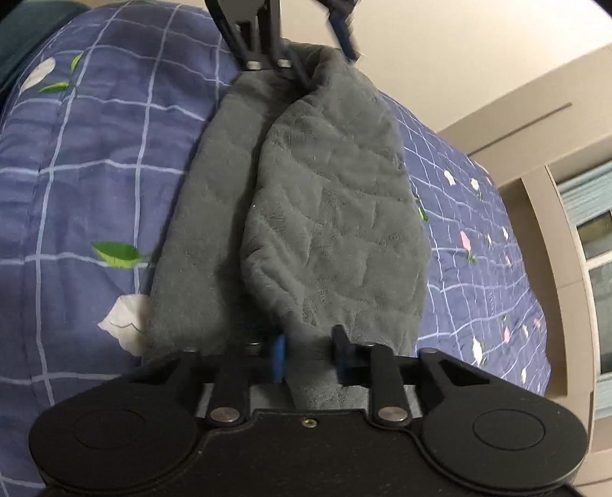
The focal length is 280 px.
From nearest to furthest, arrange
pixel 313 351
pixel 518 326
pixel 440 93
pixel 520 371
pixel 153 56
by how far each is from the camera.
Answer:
pixel 313 351 → pixel 153 56 → pixel 520 371 → pixel 518 326 → pixel 440 93

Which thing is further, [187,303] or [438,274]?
[438,274]

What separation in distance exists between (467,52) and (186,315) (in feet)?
5.425

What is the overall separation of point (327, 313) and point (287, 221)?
62 millimetres

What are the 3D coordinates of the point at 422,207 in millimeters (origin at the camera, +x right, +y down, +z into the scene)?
(176, -87, 418)

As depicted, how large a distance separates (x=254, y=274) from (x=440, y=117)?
1.897m

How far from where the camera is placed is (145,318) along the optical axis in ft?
0.472

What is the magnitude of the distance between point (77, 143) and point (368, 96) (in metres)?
0.244

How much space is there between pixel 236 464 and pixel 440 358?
7.2cm

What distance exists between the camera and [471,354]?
39.8cm

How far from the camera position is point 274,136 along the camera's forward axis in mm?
198

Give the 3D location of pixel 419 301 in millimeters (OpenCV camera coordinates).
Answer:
(86, 30, 213)

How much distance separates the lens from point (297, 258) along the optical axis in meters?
0.179

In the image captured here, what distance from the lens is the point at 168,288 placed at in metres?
0.147

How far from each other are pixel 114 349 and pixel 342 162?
20.6 cm

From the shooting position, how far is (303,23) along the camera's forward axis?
0.857m

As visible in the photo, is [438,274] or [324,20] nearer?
[438,274]

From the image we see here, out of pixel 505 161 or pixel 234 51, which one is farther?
pixel 505 161

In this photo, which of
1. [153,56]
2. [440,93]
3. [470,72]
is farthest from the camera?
[440,93]

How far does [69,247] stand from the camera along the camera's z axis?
0.123 metres

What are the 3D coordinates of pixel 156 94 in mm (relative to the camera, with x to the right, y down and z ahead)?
(-128, -141, 183)

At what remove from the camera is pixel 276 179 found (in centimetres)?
18.7

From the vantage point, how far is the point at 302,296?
167 mm
